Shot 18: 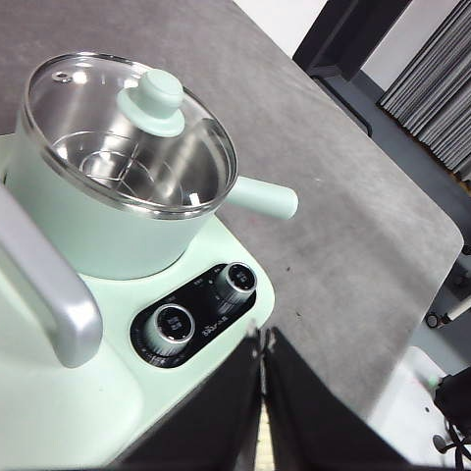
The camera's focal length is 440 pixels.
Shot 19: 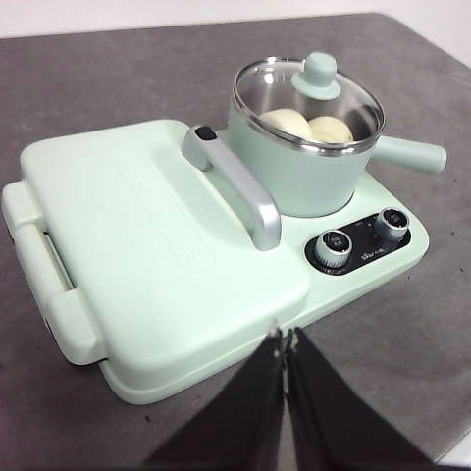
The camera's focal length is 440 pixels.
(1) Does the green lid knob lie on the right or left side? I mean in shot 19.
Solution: Right
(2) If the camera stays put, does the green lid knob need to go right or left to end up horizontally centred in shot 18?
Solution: Right
